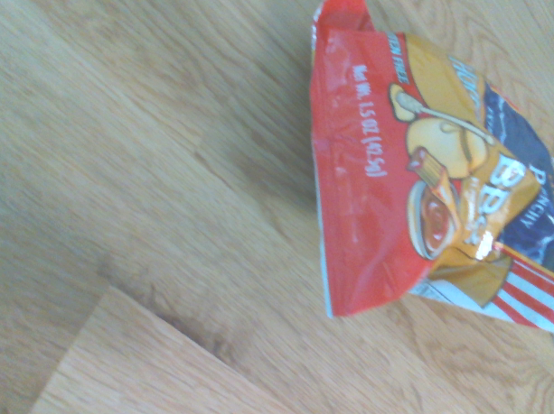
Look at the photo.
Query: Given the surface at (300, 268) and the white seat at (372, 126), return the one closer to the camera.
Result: No white seat in this image
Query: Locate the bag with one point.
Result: (434, 175)
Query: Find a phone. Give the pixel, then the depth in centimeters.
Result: Not found
